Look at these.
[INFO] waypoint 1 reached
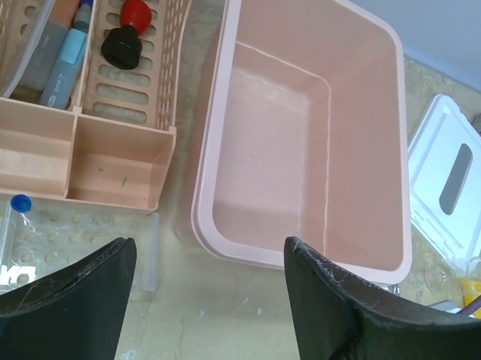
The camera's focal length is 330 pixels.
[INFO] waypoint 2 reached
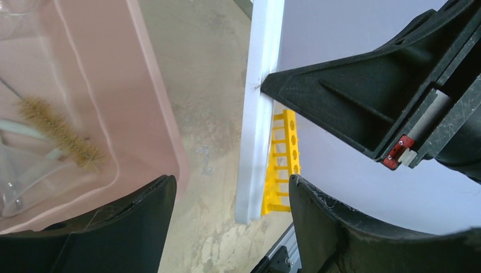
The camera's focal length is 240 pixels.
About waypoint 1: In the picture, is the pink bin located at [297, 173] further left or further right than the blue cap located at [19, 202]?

right

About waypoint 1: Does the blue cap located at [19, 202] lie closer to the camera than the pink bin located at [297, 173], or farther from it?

closer

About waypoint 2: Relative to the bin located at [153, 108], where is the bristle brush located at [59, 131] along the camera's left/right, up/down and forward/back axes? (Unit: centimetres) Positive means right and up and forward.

-10.8, -2.0, 2.9

